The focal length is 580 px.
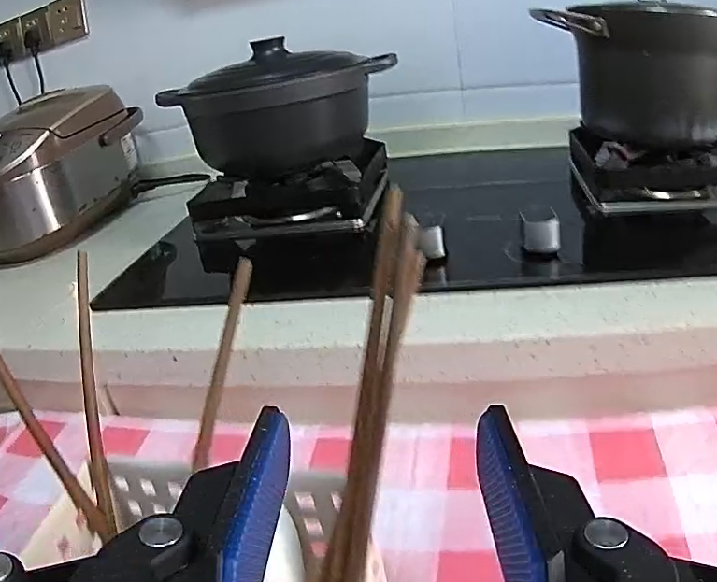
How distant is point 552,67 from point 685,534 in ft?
2.51

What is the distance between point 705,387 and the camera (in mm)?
408

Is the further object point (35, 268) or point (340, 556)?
point (35, 268)

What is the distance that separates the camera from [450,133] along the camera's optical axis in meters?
0.92

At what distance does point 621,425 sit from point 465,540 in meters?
0.17

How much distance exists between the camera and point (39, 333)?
534 mm

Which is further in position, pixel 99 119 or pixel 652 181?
pixel 99 119

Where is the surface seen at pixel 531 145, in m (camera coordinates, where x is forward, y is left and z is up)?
(0.854, -0.269, 0.228)

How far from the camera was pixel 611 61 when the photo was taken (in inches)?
21.38

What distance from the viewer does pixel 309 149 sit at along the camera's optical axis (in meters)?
0.64

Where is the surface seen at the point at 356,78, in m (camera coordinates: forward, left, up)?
(0.625, 0.003, 0.240)

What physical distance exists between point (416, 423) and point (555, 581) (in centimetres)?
41.2

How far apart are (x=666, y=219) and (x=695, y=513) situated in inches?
12.92

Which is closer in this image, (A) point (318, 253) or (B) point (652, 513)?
(B) point (652, 513)

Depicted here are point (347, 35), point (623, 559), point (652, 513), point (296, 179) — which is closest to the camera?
point (623, 559)

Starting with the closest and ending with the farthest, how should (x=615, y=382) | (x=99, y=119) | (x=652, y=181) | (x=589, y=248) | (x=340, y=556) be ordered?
(x=340, y=556)
(x=615, y=382)
(x=589, y=248)
(x=652, y=181)
(x=99, y=119)

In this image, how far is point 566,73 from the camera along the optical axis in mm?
859

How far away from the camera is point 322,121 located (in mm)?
623

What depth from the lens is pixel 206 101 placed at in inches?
23.97

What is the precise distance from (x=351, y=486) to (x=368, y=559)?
3.6 cm

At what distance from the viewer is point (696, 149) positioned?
55.0 cm

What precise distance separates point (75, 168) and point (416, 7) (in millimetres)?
589

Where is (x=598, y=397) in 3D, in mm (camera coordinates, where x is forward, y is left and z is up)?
(431, -193, -86)
